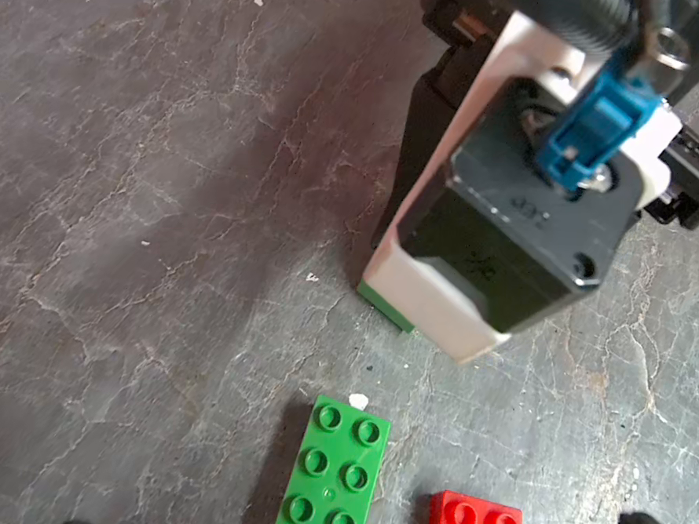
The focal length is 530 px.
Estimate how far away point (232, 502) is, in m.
0.208
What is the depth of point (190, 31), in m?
0.314
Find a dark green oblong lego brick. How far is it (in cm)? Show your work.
Pixel: (338, 465)
Edges: (287, 489), (367, 515)
Size in the image = sqrt((367 - 287)**2 + (515 - 489)**2) = 84 px
True size ~ 3.1 cm
Distance = focal length * true size / size in the image = 530 * 3.1 / 84 = 19.6 cm
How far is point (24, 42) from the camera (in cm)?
29.2
